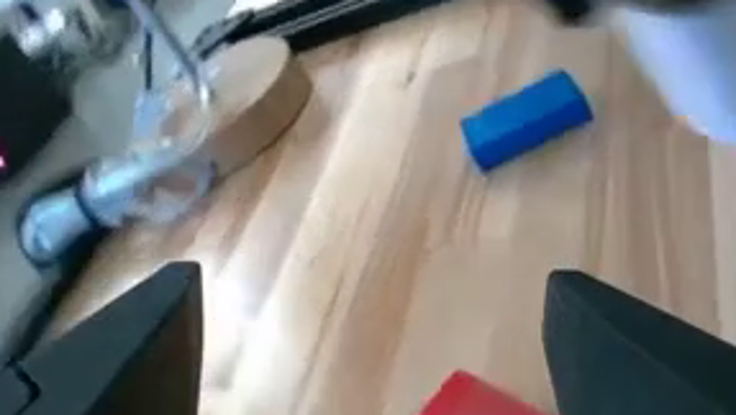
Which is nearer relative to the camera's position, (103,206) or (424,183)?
(424,183)

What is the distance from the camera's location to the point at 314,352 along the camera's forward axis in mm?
405

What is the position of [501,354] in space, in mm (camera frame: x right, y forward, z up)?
(53, 347, -60)

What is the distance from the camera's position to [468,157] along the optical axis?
460mm

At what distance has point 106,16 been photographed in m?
4.185

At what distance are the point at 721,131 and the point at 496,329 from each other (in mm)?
238

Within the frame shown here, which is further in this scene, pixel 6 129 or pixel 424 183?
pixel 6 129

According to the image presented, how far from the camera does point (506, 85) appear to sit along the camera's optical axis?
49.4cm

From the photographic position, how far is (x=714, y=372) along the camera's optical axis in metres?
0.078

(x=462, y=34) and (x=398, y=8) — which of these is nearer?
(x=462, y=34)

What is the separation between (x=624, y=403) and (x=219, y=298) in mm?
409

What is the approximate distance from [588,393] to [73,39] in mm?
4402

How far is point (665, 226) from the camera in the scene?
13.99 inches

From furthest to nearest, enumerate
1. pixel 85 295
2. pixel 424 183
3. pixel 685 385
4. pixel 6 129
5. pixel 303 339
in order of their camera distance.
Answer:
1. pixel 6 129
2. pixel 85 295
3. pixel 424 183
4. pixel 303 339
5. pixel 685 385

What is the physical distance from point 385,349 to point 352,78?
0.273m

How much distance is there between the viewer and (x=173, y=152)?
571mm

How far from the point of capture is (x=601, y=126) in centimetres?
42.3

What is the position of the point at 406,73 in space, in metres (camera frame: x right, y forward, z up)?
(0.025, 0.569, 0.092)

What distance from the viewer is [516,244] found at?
1.284 feet

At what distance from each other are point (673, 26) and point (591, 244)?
0.262m

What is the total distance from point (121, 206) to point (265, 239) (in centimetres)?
13.6

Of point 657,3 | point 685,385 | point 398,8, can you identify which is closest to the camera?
point 685,385

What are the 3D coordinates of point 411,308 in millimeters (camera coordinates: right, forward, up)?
(19, 393, -47)
